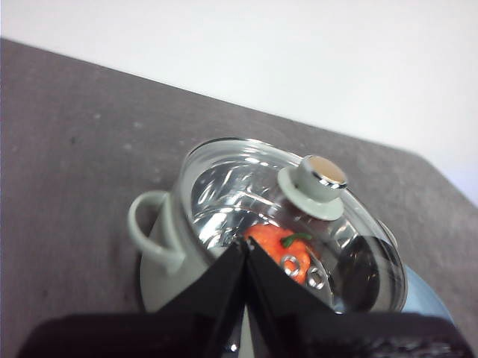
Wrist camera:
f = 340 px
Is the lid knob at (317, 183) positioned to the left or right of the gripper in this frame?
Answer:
Horizontally, the lid knob at (317, 183) is offset from the gripper to the right.
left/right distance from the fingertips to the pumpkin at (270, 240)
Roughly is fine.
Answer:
Taken left-right from the claw, the pumpkin at (270, 240) is located 3cm right.
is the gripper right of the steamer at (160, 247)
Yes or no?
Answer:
yes
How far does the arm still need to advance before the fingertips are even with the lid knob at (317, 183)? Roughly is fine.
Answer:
The forward offset of the lid knob at (317, 183) from the gripper's fingertips along the tool axis is 15cm.
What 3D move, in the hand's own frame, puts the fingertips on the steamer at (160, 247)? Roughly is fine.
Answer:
Measured from the fingertips in the gripper's own frame, the steamer at (160, 247) lies 6cm left, 7cm down and 11cm forward.
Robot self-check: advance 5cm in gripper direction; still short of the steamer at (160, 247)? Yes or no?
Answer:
yes
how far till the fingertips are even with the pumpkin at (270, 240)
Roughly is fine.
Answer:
The gripper's remaining advance to be level with the pumpkin at (270, 240) is 20cm.
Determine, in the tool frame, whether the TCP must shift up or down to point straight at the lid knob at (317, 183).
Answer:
To aim directly at the lid knob at (317, 183), the end effector must shift, in its own frame, down.
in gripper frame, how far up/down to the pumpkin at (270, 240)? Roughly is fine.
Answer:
For the arm to point straight at the pumpkin at (270, 240), its up/down shift in the end effector's frame is 12cm down.
